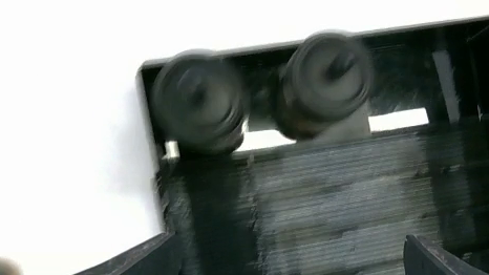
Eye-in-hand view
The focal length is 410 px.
the dark bottle at [199, 101] aperture needed = 6.4 centimetres.
the dark bottle at [199, 101] z-depth = 27.9 centimetres.
